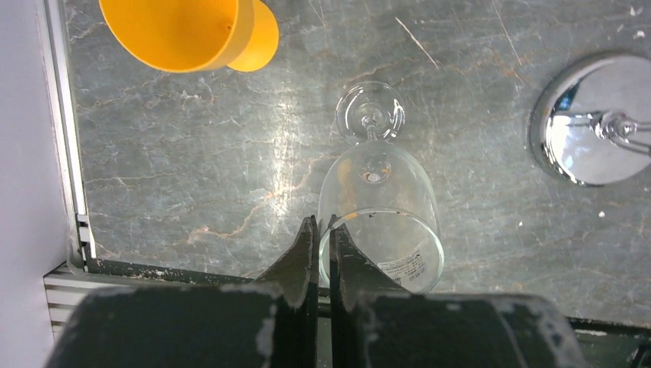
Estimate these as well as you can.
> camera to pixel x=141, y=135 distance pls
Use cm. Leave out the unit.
38.5
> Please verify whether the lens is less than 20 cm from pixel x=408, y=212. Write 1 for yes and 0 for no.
1
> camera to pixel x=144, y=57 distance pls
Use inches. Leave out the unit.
8.2
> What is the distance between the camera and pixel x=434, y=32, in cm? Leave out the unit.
34.8
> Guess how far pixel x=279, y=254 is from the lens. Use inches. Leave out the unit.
16.9
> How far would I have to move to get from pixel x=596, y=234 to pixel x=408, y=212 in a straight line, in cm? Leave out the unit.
42.1
